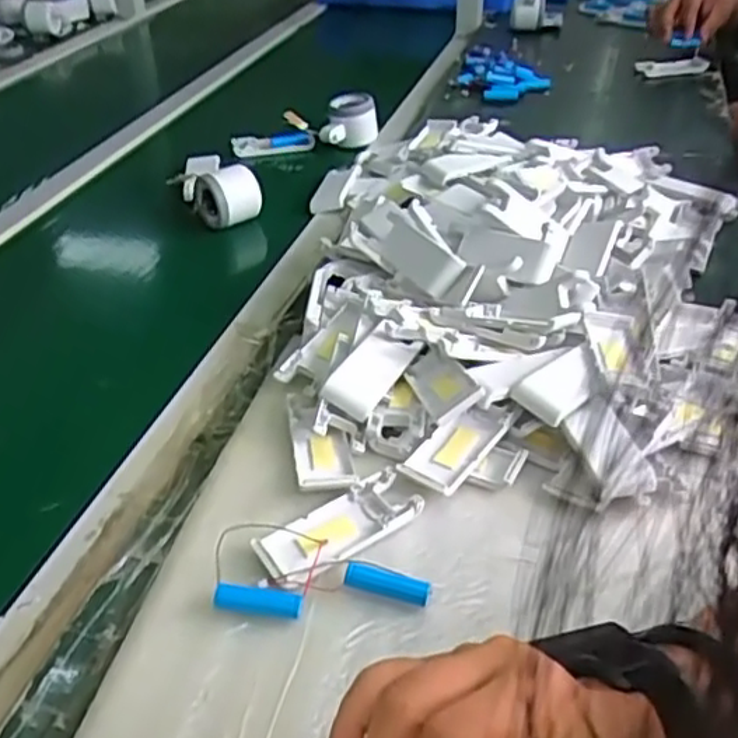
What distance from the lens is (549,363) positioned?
583 mm

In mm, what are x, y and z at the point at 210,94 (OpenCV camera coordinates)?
(-317, -551, 1587)

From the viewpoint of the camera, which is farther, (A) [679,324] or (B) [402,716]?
(A) [679,324]

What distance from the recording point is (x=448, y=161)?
0.857 metres

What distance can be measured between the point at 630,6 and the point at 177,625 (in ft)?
5.132

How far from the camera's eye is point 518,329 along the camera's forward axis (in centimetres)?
59.2

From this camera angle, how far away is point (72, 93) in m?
1.533

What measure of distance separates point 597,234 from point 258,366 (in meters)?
0.327

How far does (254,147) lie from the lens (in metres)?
0.998

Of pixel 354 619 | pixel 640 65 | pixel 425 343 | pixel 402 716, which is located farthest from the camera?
pixel 640 65

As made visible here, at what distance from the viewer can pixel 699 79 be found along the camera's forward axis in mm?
1255

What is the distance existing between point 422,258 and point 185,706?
39.3 centimetres

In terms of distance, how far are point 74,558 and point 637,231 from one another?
0.588 meters

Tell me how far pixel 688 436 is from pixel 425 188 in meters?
0.413

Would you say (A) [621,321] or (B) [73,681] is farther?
(A) [621,321]

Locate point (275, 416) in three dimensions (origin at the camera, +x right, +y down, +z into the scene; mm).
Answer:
(-69, 35, 580)

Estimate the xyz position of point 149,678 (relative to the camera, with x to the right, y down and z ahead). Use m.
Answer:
(-0.119, 0.168, 0.430)

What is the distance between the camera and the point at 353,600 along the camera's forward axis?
0.461m

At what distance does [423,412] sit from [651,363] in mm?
178

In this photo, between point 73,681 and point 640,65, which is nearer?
point 73,681

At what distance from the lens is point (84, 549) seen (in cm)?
49.9

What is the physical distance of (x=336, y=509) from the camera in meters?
0.505

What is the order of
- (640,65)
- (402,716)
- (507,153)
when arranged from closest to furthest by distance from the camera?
(402,716), (507,153), (640,65)
